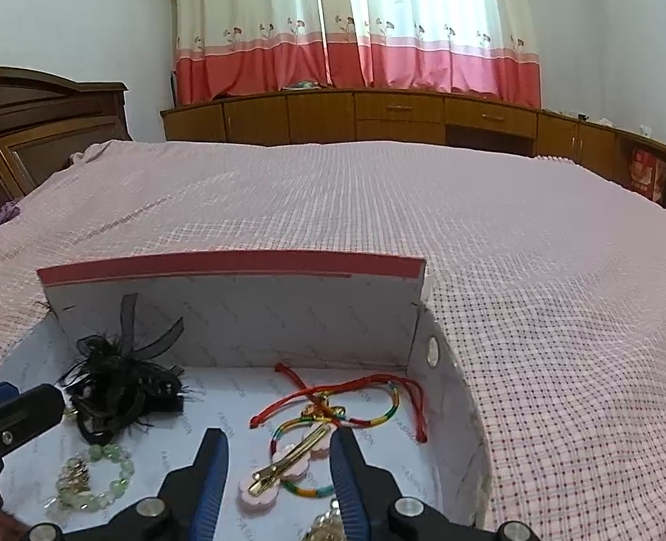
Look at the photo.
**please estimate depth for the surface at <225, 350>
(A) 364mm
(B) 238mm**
(B) 238mm

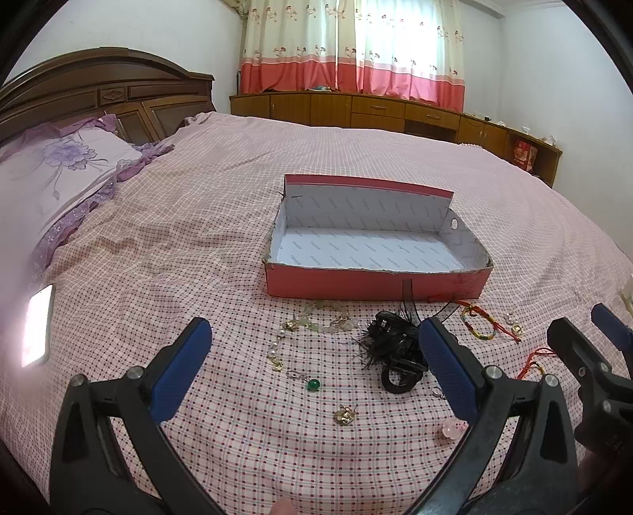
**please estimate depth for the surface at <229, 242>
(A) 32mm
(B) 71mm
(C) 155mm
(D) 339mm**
(D) 339mm

